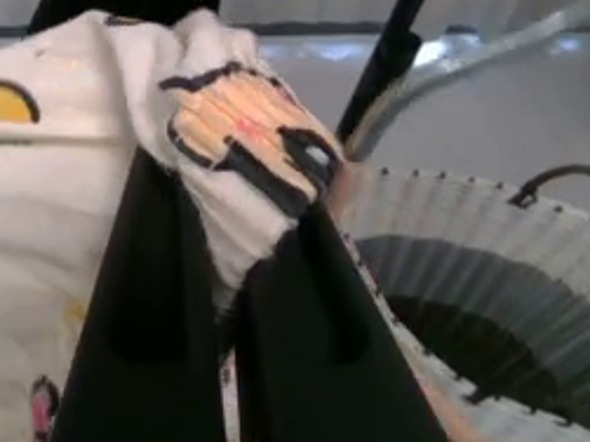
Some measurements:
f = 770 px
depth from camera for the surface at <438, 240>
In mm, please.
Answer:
That's 1141 mm.
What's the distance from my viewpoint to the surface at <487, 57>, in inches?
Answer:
73.7 in, roughly.
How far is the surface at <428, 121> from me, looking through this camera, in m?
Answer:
The camera is 1.728 m from the surface at <428, 121>.
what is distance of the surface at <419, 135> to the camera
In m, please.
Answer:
Maybe 1.701 m.
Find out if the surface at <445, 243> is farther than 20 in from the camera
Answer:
yes
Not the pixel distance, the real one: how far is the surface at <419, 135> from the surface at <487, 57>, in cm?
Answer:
I'd say 32.0 cm.
